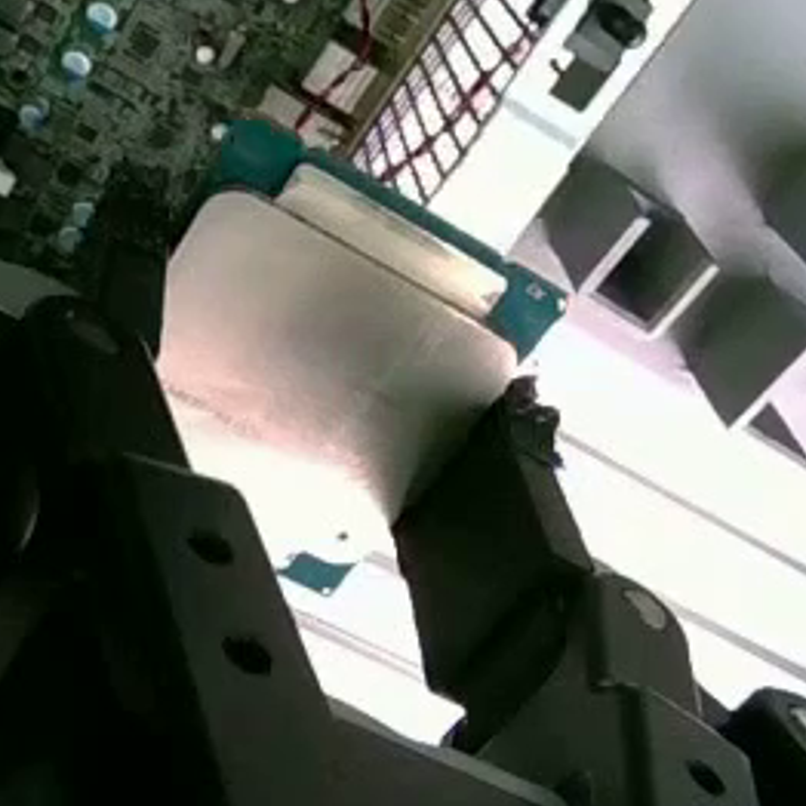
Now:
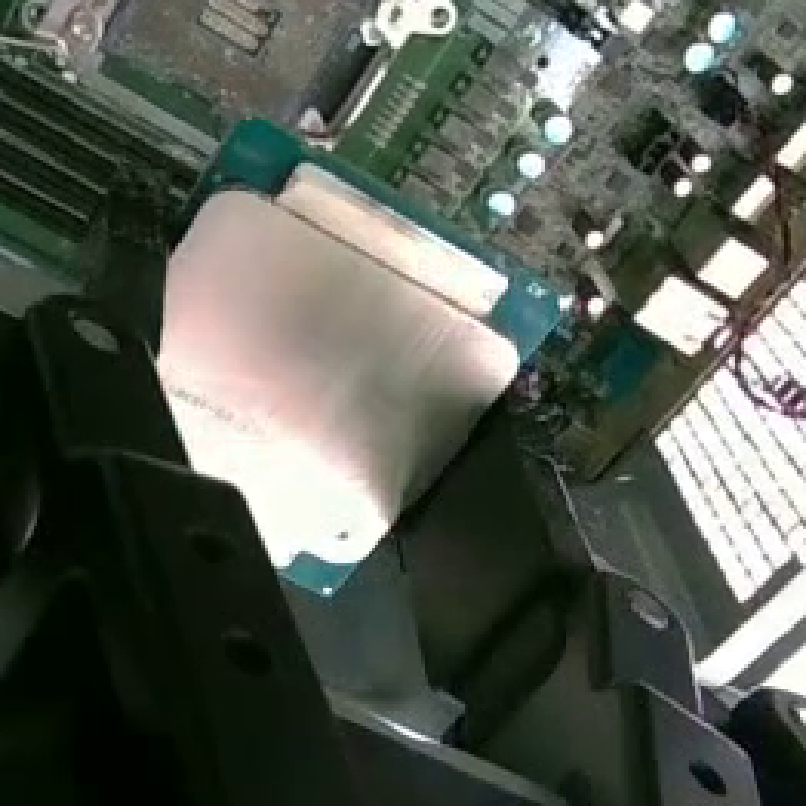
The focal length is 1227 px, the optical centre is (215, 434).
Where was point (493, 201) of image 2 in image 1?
[92, 12]
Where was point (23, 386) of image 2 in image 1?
on the gripper
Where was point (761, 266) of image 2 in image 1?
[370, 74]
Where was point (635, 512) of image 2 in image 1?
hidden
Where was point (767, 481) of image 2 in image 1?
hidden
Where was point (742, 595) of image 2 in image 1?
hidden
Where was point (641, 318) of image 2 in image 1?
hidden
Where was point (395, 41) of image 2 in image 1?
out of view
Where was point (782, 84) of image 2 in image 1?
out of view
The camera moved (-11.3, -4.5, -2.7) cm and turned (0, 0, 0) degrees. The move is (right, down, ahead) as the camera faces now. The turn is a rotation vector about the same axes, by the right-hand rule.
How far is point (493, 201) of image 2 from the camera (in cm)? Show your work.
Match in image 1: (92, 12)
Lens distortion: small
Without the rotation = (92, 12) rotated by (0, 0, 0) degrees = (92, 12)
Parallax in x = 92 − 493 = -401 px
Pixels from centre = 92 − 215 = -123 px
Depth = (focal length × move right − pixels from centre × move ahead) / parallax = (1227 × (-11.3) − (-123) × (-2.7)) / (-401) = (-13865.1 − 332.1) / (-401) = -14197.2 / (-401) = 35.4 cm
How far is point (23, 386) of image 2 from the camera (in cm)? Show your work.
Match in image 1: it moves with the camera, so can't triangulate
Depth ≈ 10.4 cm
